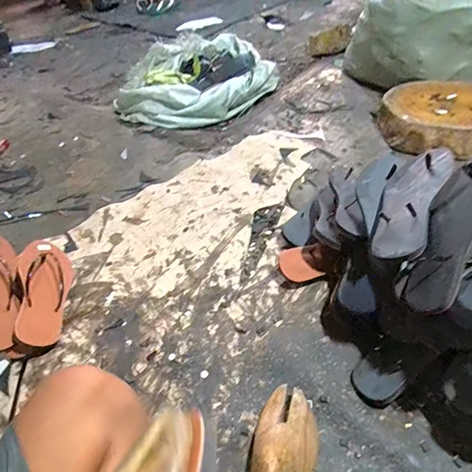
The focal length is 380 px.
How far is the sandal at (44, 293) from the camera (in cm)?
72.5
